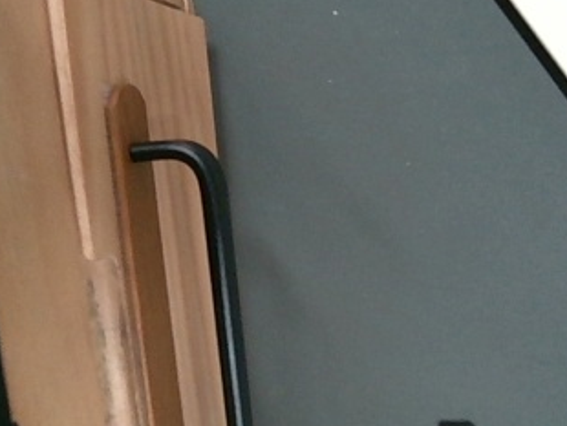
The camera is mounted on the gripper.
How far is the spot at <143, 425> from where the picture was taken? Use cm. Its depth is about 25.6 cm.
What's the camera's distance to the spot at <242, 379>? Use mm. It's 268 mm away.
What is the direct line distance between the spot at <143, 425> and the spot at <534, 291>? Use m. It comes to 0.214 m.
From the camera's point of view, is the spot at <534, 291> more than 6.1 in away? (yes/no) Yes
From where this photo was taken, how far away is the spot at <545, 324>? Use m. Its depth is about 0.367 m.
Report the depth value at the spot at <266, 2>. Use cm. I'd estimate 36.7 cm.
